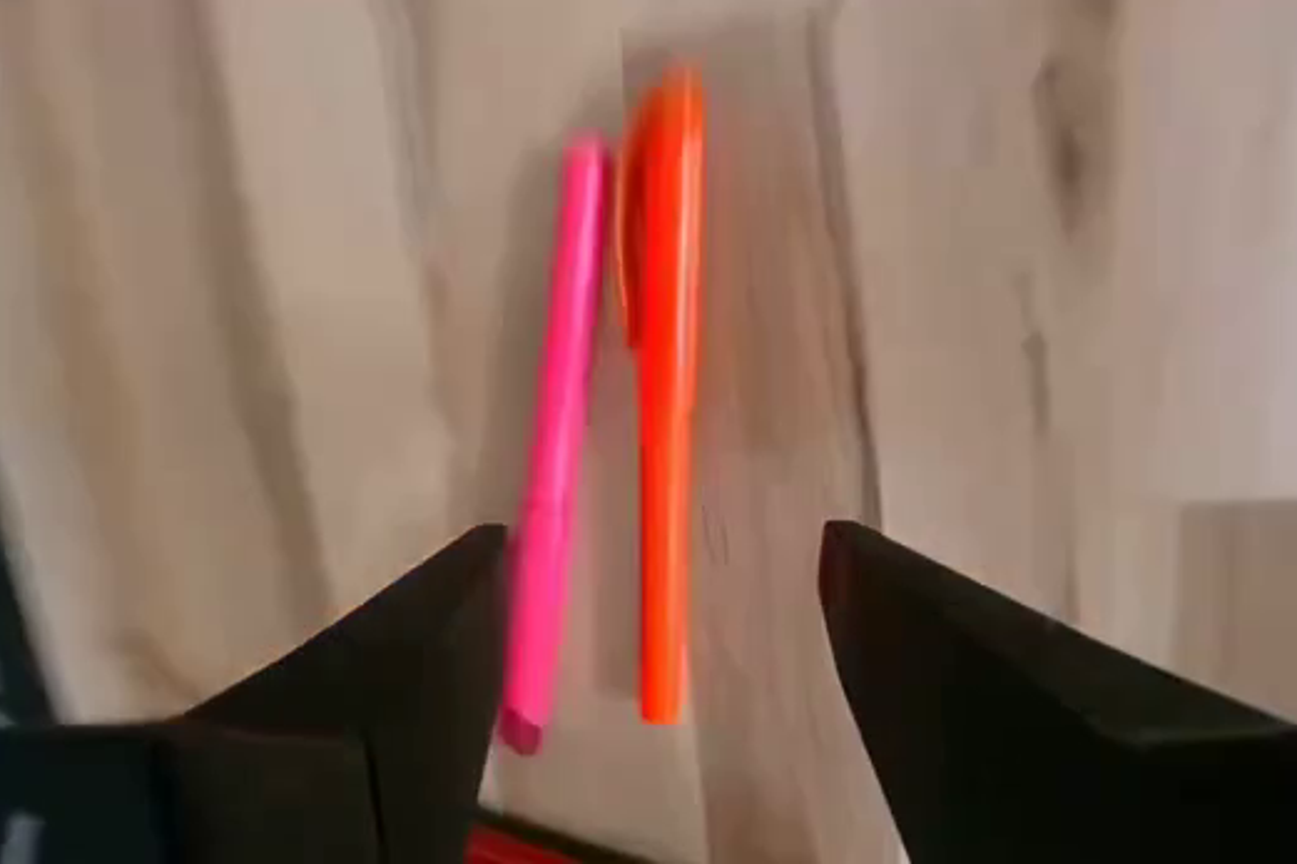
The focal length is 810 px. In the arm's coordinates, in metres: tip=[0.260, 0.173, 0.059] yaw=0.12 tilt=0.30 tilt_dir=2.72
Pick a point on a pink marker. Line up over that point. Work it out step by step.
Pink marker: pixel (541, 554)
Where the gripper would land: (729, 441)
Gap right in the image ≈ -0.038 m
Gap up in the image ≈ -0.026 m
Image right, in the arm's axes = (cos(yaw), sin(yaw)) = (cos(0.12), sin(0.12)) = (0.993, 0.120)
Image up, in the arm's axes = (-sin(yaw), cos(yaw)) = (-0.120, 0.993)
Move = gap right · image right + gap up · image up = -0.038 · (0.993, 0.120) + (-0.026) · (-0.120, 0.993) = (-0.035, -0.030) m
Target = tip + move = (0.260, 0.173) + (-0.035, -0.030) = (0.225, 0.143) m
Length of the move = √((-0.035)² + (-0.030)²) = 0.046 m
Lined up before moving (within 0.02 m)? 0.046 ≥ 0.02, so no
